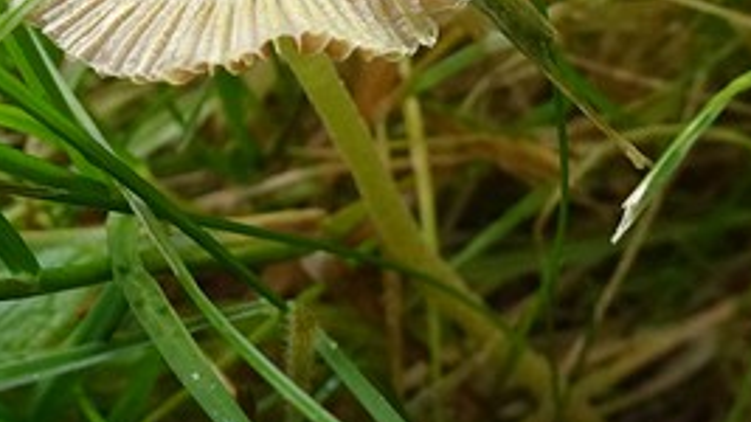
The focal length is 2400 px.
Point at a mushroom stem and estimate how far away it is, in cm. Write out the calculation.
Location: (381, 187)
Endpoints: (288, 40), (482, 336)
Size in the image = sqrt((482 - 288)^2 + (336 - 40)^2) = 354 px
Actual size ≈ 2.6 cm
Depth = focal length * actual size / size in the image = 2400 * 2.6 / 354 = 17.6 cm
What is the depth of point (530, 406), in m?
0.199
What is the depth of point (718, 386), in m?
0.208
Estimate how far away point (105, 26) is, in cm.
16.0
